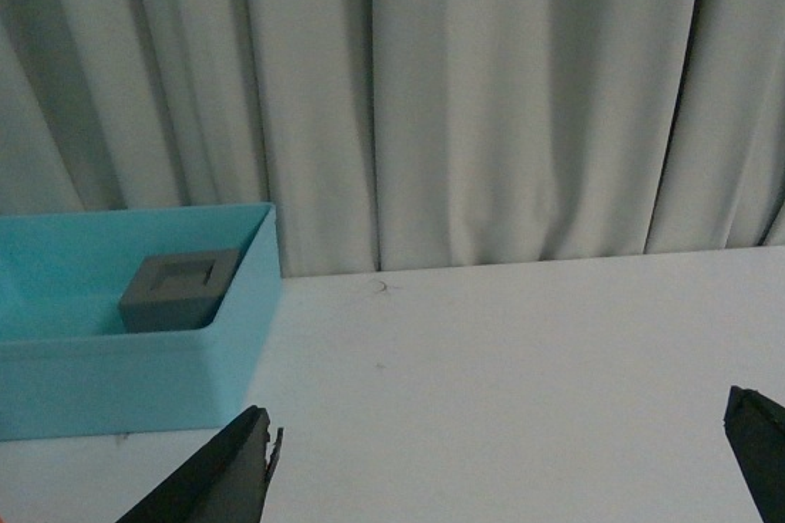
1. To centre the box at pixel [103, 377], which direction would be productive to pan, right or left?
Left
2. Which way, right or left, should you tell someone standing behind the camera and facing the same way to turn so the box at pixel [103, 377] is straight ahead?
Left
